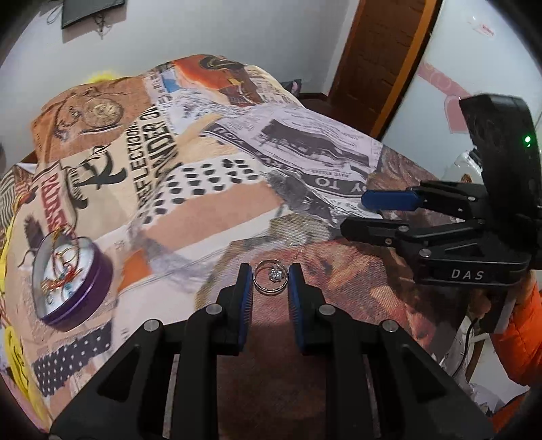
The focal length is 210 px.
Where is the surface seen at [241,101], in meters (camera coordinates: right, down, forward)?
(-0.073, -0.286, 0.449)

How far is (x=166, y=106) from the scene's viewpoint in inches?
13.00

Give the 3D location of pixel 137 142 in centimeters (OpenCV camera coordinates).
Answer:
(-20.2, -11.4, 25.0)

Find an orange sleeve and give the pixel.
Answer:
[518, 335]

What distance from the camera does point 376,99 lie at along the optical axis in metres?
1.459

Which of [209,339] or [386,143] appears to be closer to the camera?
[209,339]

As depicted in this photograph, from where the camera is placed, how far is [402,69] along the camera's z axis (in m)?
0.731

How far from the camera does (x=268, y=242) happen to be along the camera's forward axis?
0.514 feet

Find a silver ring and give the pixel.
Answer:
(276, 276)

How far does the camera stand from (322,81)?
182.5cm

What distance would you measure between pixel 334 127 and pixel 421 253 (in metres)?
0.314

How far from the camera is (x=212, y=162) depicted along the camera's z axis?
20.2 cm

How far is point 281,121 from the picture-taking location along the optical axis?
329 mm

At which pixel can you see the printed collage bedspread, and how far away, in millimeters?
(210, 210), 168 millimeters

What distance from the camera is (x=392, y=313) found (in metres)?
0.103

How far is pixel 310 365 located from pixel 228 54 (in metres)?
1.681

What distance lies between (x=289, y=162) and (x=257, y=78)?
0.490 meters

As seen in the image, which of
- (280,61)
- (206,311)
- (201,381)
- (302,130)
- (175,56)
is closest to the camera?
(201,381)

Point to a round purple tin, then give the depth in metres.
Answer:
(99, 279), 0.129 metres

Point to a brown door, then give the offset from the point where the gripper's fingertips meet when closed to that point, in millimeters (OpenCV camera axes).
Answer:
(379, 61), offset (937, -1394, 1100)

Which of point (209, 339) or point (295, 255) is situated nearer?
point (209, 339)

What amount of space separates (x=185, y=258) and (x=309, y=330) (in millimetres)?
104
